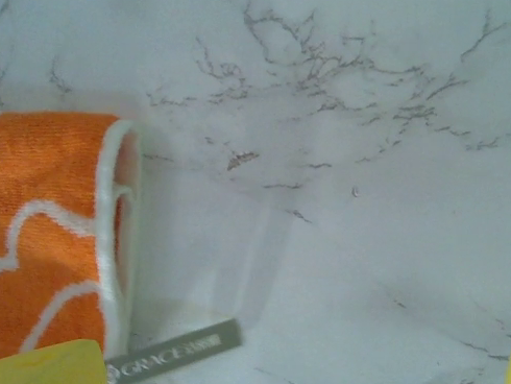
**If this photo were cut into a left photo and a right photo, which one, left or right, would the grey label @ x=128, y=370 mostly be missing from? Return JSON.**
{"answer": "right"}

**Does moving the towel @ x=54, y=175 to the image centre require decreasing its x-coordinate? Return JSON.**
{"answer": "no"}

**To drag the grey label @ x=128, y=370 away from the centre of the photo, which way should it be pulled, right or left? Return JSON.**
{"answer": "left"}

